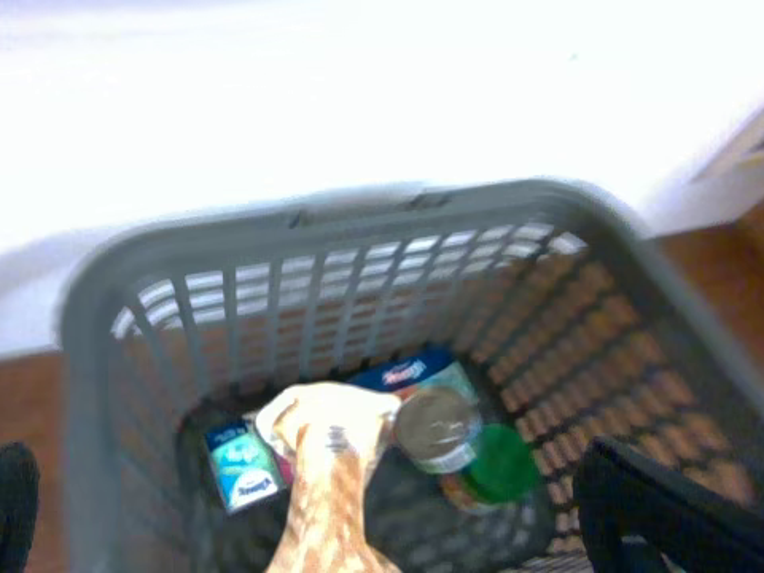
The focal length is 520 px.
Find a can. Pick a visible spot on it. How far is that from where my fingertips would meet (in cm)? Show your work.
Where the fingertips would meet: at (320, 470), depth ≈ 9.5 cm
Can: at (436, 430), depth ≈ 47.1 cm
Forward = object depth − fingertip depth = 47.1 − 9.5 = 37.6 cm
Right of the fingertips ≈ 10.2 cm
Down from the fingertips ≈ 9.6 cm
Total distance = √(forward² + right² + down²) = √(37.6² + 10.2² + 9.6²) = 40.1 cm
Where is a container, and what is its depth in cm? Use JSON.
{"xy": [245, 303], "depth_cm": 42.0}
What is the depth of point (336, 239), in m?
0.40
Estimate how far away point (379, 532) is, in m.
0.49
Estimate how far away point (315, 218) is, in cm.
38.6
